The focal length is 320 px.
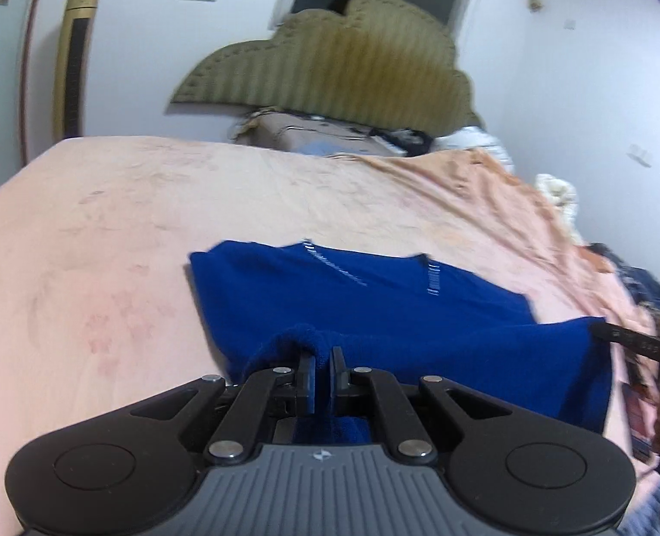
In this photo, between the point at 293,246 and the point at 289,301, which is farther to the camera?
the point at 293,246

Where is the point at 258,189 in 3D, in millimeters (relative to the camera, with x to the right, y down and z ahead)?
(-119, -133, 522)

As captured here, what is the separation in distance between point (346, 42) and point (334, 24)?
117 millimetres

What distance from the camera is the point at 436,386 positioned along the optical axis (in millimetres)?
87

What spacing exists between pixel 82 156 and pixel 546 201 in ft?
3.86

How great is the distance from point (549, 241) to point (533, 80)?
1.88 meters

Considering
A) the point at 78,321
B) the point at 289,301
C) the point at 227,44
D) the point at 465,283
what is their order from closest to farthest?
the point at 78,321 → the point at 289,301 → the point at 465,283 → the point at 227,44

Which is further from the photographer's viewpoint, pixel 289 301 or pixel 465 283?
pixel 465 283

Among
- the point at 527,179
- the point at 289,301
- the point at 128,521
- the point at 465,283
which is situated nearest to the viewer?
the point at 128,521

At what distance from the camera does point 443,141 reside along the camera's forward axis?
37.56 inches

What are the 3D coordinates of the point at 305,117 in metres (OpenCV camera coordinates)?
(-0.111, -0.714, 1.406)

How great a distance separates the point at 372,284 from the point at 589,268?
2.111 feet

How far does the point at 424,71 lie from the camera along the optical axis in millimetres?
1540

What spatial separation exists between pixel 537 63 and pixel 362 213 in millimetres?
2325

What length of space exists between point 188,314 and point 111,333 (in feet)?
0.24

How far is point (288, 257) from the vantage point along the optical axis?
36.8cm

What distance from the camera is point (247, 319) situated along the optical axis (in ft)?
0.87

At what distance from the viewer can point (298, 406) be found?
9.2 centimetres

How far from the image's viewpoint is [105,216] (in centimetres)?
34.2

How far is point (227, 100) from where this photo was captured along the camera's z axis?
1235 millimetres

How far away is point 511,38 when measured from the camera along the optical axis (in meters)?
1.62

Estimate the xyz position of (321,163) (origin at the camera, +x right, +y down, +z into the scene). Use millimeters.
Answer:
(-19, -247, 735)

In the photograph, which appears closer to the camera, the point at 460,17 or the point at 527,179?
the point at 460,17
